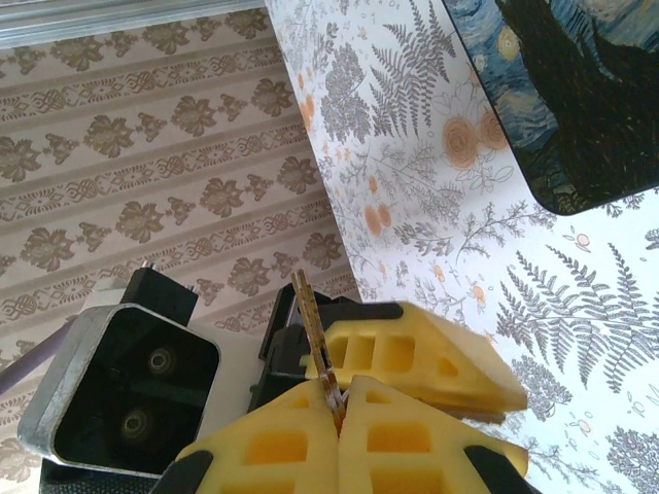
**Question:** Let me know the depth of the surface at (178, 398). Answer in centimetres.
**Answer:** 13.2 cm

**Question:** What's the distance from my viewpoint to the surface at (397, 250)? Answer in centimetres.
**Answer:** 47.3 cm

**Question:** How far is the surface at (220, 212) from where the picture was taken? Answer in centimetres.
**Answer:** 67.7 cm

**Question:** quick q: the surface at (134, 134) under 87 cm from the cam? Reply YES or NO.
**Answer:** YES

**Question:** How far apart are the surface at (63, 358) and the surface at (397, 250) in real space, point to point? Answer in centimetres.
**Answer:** 39.1 cm

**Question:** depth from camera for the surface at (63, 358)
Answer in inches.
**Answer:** 4.5 in

